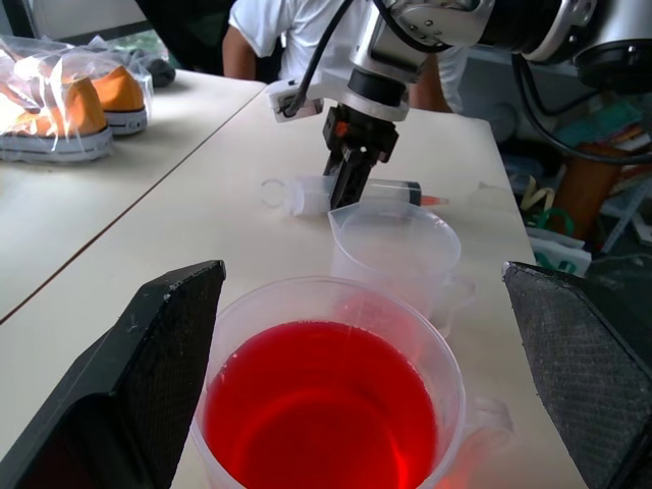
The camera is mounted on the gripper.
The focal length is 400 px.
<question>How far do you reckon the white shirt seen at x=286, y=30 is from pixel x=591, y=45? In meters, please.</question>
<answer>0.827 m.</answer>
<question>In this picture, how far from the camera is pixel x=321, y=444? In meters, please.</question>
<answer>0.189 m.</answer>
<question>Is pixel x=276, y=201 nearer to the point the photo was taken from than the white shirt seen at x=286, y=30? Reply YES or NO.</question>
<answer>YES.</answer>
<question>Determine whether pixel x=304, y=197 is located at a distance greater than 0.9 m from the camera. Reply YES or NO.</question>
<answer>NO.</answer>
